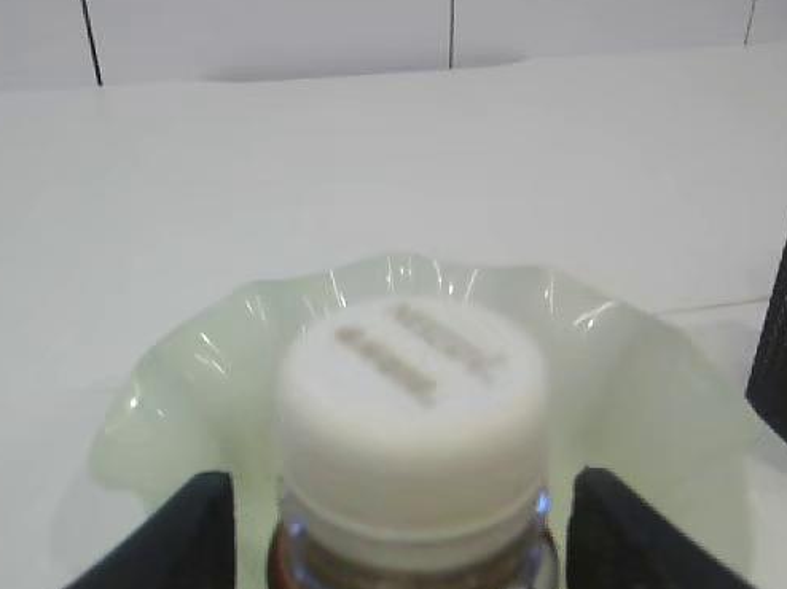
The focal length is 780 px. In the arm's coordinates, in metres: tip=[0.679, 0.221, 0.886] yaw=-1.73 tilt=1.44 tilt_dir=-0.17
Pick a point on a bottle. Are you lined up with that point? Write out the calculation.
Bottle: pixel (415, 564)
Where the gripper would land, going straight down: (400, 525)
Gap right in the image ≈ 0.000 m
Gap up in the image ≈ -0.030 m
Image right, in the arm's axes = (cos(yaw), sin(yaw)) = (cos(-1.73), sin(-1.73)) = (-0.159, -0.987)
Image up, in the arm's axes = (-sin(yaw), cos(yaw)) = (0.987, -0.159)
Move = gap right × image right + gap up × image up = 0.000 × (-0.159, -0.987) + (-0.030) × (0.987, -0.159) = (-0.030, 0.005) m
New position = tip + move = (0.679, 0.221) + (-0.030, 0.005) = (0.649, 0.226) m
Distance to move = √((-0.030)² + 0.005²) = 0.030 m
Lined up (within 0.02 m)? 0.030 ≥ 0.02, so no
